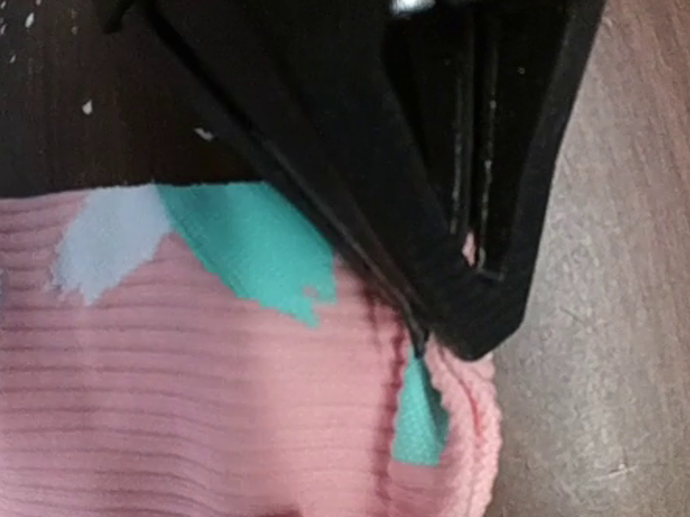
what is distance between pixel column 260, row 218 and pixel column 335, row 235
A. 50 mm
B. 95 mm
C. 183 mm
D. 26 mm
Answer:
D.
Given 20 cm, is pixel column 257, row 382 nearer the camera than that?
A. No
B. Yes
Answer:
B.
